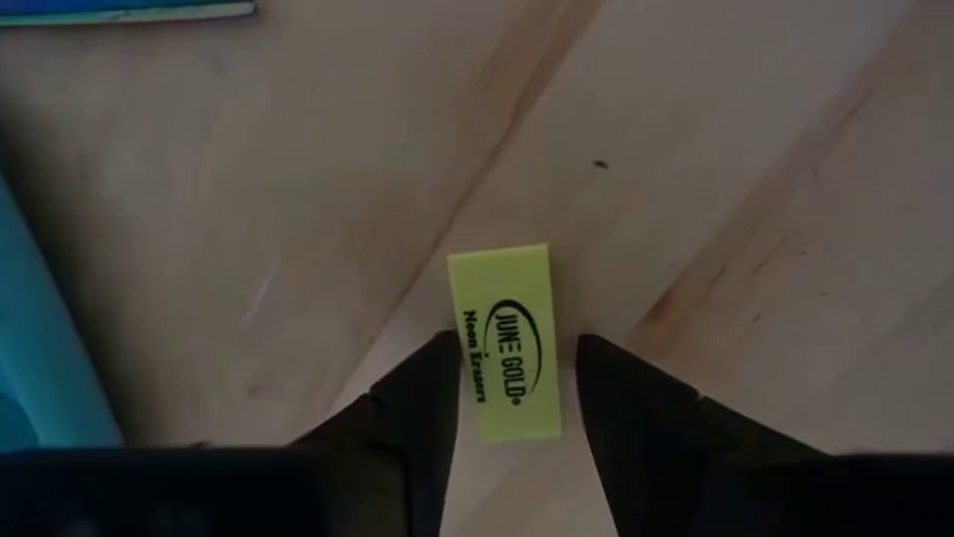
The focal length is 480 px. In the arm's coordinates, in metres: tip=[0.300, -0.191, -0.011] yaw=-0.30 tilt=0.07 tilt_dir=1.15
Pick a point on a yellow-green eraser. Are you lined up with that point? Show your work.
Yellow-green eraser: at (506, 346)
Going straight down, the gripper lands at: (524, 356)
Gap right in the picture ≈ -0.004 m
Gap up in the picture ≈ 0.004 m
Picture right, in the arm's axes = (cos(yaw), sin(yaw)) = (cos(-0.30), sin(-0.30)) = (0.955, -0.296)
Picture up, in the arm's axes = (-sin(yaw), cos(yaw)) = (0.296, 0.955)
Move = gap right × picture right + gap up × picture up = -0.004 × (0.955, -0.296) + 0.004 × (0.296, 0.955) = (-0.003, 0.005) m
Goal = tip + move = (0.300, -0.191) + (-0.003, 0.005) = (0.297, -0.186) m
Distance to move = √((-0.003)² + 0.005²) = 0.006 m
Lined up (within 0.02 m)? 0.006 < 0.02, so yes
